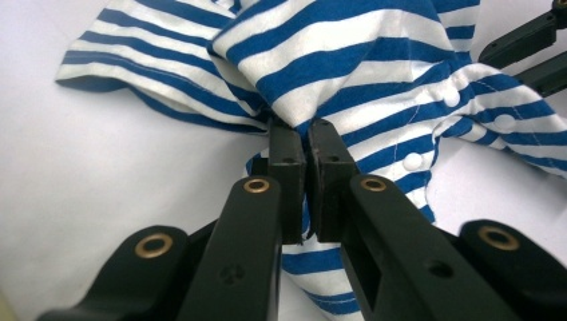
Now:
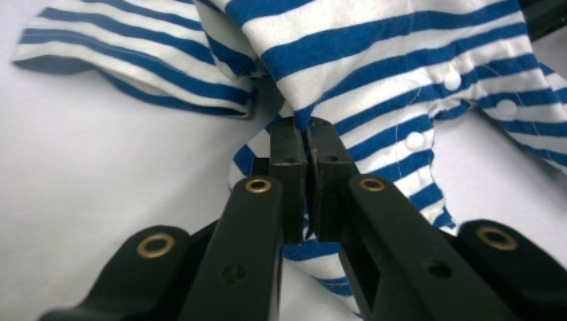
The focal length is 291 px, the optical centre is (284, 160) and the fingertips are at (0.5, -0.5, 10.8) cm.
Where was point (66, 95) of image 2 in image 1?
[102, 111]
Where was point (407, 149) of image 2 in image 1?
[404, 169]
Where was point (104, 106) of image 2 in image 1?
[135, 121]
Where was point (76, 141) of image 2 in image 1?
[109, 153]
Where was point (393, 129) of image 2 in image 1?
[392, 148]
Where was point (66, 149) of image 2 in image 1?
[99, 161]
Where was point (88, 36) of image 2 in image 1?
[125, 58]
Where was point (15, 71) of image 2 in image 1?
[58, 89]
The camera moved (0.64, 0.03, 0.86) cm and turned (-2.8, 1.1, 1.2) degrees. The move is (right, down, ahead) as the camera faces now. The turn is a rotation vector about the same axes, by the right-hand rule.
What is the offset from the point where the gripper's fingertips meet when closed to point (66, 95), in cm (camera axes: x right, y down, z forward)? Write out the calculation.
Same point in image 1: (102, 111)
Lens distortion: small
Corrected for the turn = (102, 111) rotated by (2.8, -1.1, -1.2) degrees = (91, 100)
Shift in x = 91 − 66 = 25 px
Pixels from centre = 91 − 284 = -193 px
Depth = (focal length × move right − pixels from centre × move ahead) ÷ shift = (291 × 0.64 − (-193) × 0.86) ÷ 25 = (186.24 − (-165.98)) ÷ 25 = 352.22 ÷ 25 = 14.1 cm
Right of the camera = (x − centre x) × depth ÷ focal length = (66 − 284) × 14.1 ÷ 291 = -10.6 cm
Down from the camera = (y − centre y) × depth ÷ focal length = (95 − 160) × 14.1 ÷ 291 = -3.1 cm
From the fingertips = (right, down, depth) − fingertips = (-10.6, -3.1, 14.1) − (0.5, -0.5, 10.8) = (-11.1, -2.6, 3.3) cm
Would closing now pinch that exact spot? no
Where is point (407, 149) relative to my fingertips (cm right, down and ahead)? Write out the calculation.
Same point in image 1: (404, 169)
Lens distortion: small
Corrected for the turn = (404, 169) rotated by (2.8, -1.1, -1.2) degrees = (398, 152)
Shift in x = 398 − 407 = -9 px, too small to triangulate
Depth by eye ≈ 14.2 cm
Right of the camera = (x − centre x) × depth ÷ focal length = (407 − 284) × 14.2 ÷ 291 = 6.0 cm
Down from the camera = (y − centre y) × depth ÷ focal length = (149 − 160) × 14.2 ÷ 291 = -0.5 cm
From the fingertips = (right, down, depth) − fingertips = (6.0, -0.5, 14.2) − (0.5, -0.5, 10.8) = (5.5, 0.0, 3.4) cm
Would closing now pinch that exact spot? no
